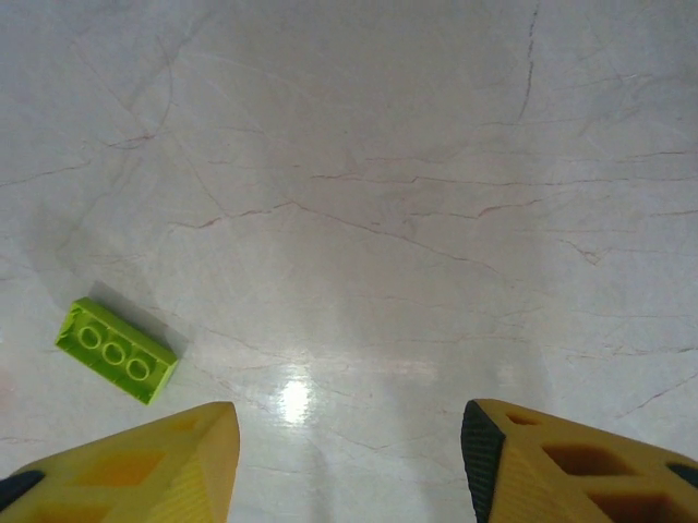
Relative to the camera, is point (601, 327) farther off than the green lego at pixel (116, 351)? no
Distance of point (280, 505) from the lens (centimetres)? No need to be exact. 25 cm
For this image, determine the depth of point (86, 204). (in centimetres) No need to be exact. 23 cm
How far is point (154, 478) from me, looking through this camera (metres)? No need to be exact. 0.06 m
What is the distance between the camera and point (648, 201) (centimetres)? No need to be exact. 19 cm
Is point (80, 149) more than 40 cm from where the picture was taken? no
